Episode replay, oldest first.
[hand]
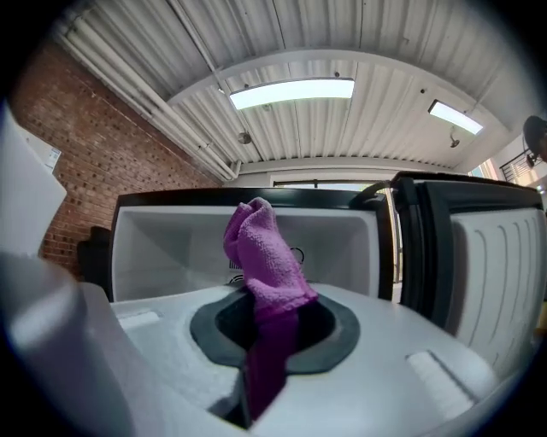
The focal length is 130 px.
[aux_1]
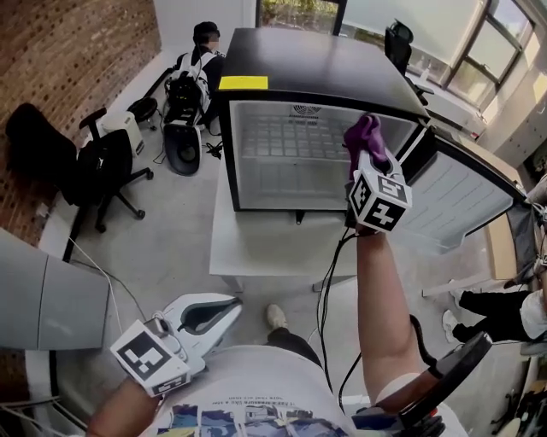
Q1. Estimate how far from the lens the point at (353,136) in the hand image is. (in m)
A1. around 1.68 metres

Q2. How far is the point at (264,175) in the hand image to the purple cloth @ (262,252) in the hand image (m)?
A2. around 2.70 metres

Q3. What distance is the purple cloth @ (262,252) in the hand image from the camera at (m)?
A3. around 0.08 metres

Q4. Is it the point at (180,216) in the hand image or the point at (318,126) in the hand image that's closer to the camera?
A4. the point at (180,216) in the hand image

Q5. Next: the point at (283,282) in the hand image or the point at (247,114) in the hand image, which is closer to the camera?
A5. the point at (283,282) in the hand image

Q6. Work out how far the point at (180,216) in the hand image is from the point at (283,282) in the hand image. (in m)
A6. around 0.13 metres

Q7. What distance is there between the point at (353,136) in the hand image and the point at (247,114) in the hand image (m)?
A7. around 1.64 metres

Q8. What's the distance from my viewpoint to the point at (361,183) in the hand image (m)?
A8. around 2.42 metres

